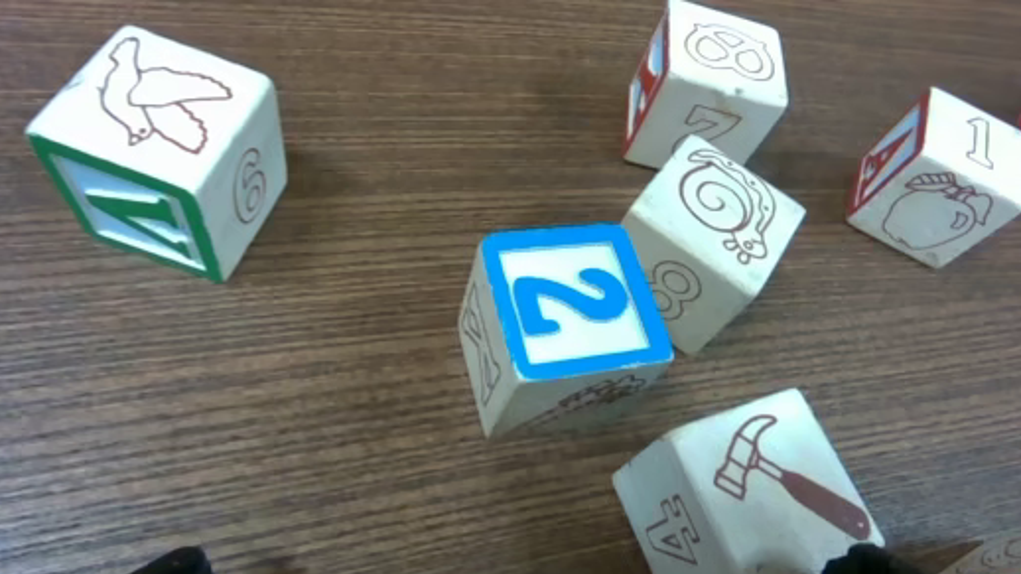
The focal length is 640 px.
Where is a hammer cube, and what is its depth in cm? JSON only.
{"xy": [744, 503], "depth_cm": 10.4}
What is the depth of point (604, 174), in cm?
17.4
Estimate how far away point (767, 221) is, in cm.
13.3
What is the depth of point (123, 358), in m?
0.124
